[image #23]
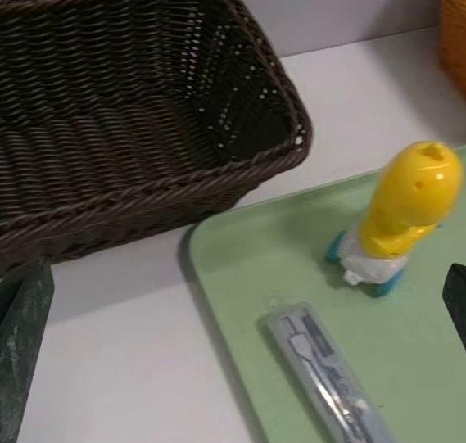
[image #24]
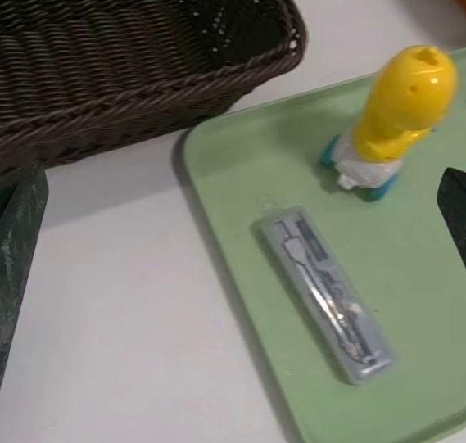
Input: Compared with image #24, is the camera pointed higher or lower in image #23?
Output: Higher.
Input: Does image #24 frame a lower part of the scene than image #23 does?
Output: Yes.
